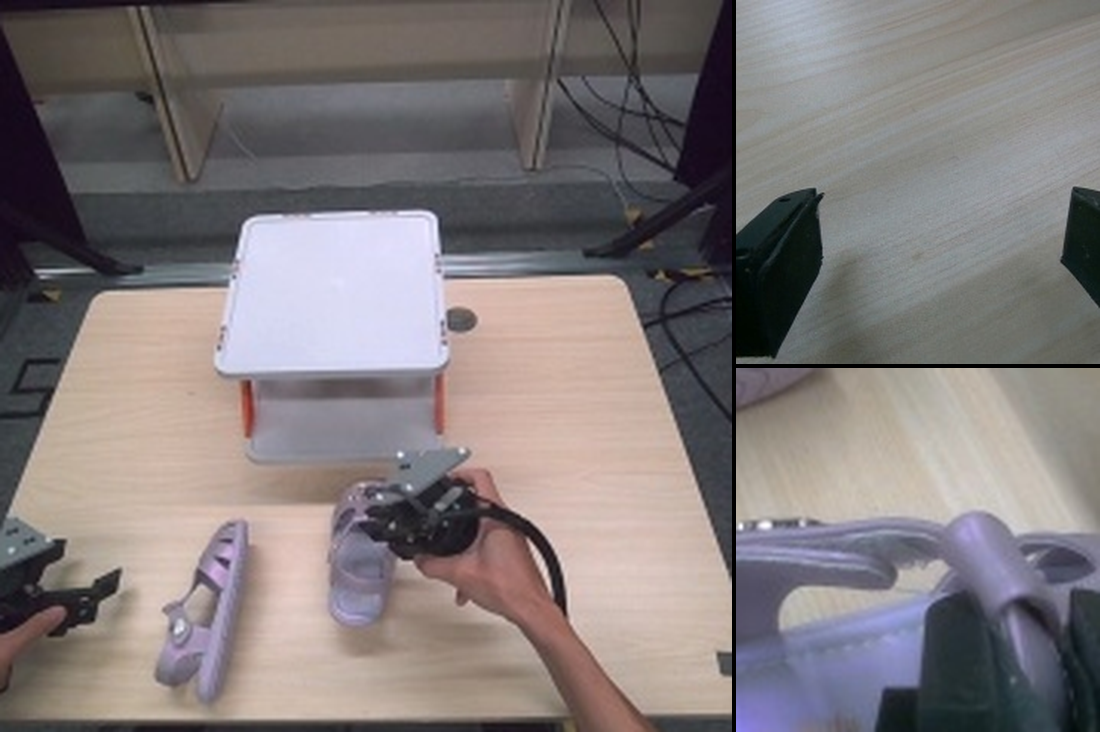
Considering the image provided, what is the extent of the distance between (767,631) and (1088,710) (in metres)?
0.097

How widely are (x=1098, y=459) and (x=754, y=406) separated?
107mm

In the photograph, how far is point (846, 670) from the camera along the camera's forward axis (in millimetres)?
160

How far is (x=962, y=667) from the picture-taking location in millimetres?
84

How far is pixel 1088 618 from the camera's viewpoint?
93mm

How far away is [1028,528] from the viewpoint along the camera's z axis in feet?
0.669

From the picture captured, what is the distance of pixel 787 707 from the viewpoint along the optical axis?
151mm

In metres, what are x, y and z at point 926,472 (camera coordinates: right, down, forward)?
(0.003, -0.023, 0.215)

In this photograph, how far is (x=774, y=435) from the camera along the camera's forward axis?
8.77 inches

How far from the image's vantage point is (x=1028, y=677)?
9.0 centimetres

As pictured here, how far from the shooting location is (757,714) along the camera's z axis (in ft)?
0.489

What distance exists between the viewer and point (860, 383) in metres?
0.235

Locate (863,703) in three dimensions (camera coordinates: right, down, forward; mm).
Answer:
(-11, 33, 152)

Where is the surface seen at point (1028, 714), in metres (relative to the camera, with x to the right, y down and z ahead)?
(0.014, 0.020, 0.086)
